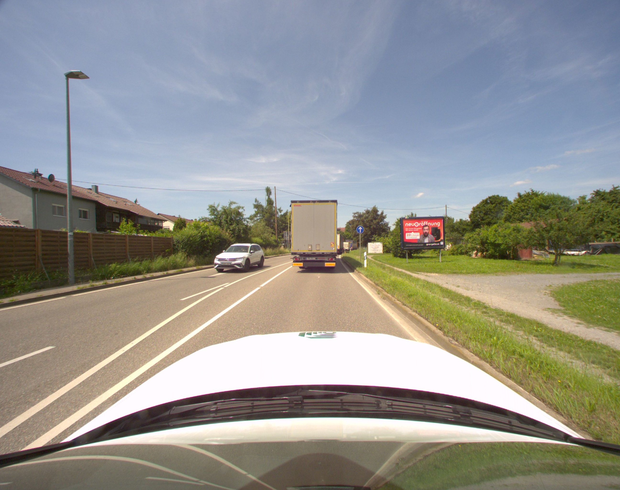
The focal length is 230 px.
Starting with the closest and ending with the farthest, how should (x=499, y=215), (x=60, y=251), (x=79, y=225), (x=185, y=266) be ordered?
(x=60, y=251), (x=185, y=266), (x=79, y=225), (x=499, y=215)

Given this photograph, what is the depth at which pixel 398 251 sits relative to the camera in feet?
85.7

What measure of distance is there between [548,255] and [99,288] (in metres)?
35.2

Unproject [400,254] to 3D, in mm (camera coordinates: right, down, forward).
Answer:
(9819, 1250, 26404)

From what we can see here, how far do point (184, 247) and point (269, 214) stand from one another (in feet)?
109

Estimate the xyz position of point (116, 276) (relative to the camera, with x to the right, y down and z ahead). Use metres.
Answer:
(-8.91, 1.47, 10.42)

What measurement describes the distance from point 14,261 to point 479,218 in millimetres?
68085

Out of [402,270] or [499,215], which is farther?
[499,215]

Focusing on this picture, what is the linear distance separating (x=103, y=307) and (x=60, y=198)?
31.1 m

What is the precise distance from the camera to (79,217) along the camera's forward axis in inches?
1111

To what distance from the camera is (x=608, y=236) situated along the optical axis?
99.7 feet

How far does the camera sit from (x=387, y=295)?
20.9ft

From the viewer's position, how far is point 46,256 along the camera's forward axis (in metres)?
8.49

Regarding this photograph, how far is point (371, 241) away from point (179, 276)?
120 ft

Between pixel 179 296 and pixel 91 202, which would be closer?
pixel 179 296

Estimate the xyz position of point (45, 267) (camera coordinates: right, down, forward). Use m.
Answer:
(-9.65, 0.84, 8.32)

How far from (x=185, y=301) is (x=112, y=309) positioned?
1.55 metres

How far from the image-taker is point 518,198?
47500 mm

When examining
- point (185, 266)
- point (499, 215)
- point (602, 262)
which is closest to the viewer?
point (185, 266)

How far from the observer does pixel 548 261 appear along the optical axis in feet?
63.4

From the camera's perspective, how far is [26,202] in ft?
75.9

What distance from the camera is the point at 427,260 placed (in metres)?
23.0

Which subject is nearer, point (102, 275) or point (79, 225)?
point (102, 275)
